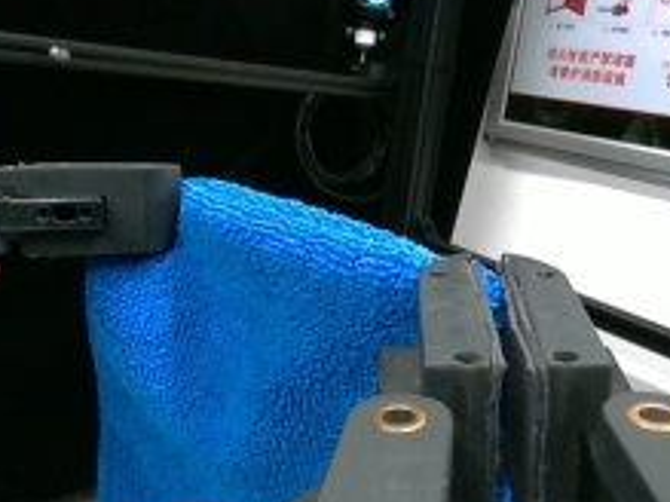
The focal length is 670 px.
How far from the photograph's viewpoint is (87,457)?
145.9 cm

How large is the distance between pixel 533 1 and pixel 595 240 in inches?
21.78

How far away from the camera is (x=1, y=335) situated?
4.220 ft

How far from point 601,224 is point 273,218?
1.350 m

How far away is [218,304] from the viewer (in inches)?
7.17

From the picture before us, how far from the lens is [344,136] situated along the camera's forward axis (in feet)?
4.923

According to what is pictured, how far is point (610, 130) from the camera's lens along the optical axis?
1.340 m

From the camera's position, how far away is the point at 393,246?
14.7 cm

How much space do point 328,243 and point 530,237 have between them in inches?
57.09

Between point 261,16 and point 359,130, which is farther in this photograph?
point 359,130

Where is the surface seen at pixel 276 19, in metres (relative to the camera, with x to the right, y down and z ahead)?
(-0.108, -0.449, 1.331)

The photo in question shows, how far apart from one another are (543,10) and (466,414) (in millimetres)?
1538

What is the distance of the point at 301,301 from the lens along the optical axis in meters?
0.160

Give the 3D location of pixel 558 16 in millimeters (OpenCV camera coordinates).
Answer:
(489, -513, 1413)

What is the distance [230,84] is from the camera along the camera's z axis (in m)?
1.337

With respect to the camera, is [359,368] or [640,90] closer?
[359,368]

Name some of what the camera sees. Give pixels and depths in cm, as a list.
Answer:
- blue towel (237,362): 17.6 cm

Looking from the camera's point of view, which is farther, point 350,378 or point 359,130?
point 359,130
